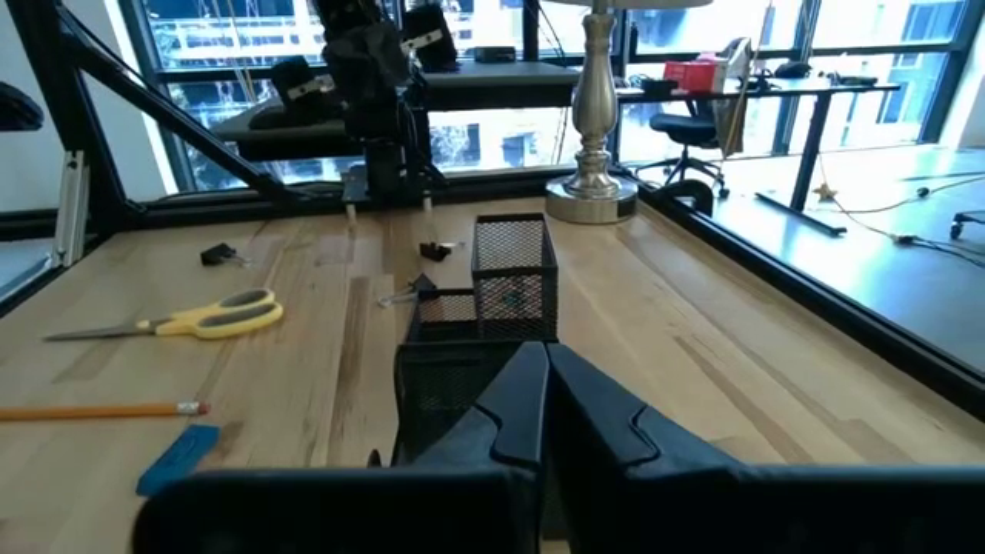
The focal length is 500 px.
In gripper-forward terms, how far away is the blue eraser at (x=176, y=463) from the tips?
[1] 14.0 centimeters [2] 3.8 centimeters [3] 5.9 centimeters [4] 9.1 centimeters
[1] 14.0 centimeters
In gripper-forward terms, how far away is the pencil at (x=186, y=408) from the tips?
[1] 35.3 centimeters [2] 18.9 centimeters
[2] 18.9 centimeters
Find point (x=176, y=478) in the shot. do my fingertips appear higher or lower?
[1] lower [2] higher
[2] higher
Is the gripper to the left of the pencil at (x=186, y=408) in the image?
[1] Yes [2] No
[2] No
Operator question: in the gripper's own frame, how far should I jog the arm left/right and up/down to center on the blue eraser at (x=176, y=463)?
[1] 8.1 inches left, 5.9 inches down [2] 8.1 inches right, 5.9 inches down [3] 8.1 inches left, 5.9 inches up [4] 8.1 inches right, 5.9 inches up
[1] 8.1 inches left, 5.9 inches down
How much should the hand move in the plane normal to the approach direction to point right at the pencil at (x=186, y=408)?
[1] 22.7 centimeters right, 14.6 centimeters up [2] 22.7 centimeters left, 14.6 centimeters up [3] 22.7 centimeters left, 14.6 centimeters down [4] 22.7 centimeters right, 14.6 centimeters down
[3] 22.7 centimeters left, 14.6 centimeters down
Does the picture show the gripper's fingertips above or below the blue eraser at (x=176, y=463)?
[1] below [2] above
[2] above
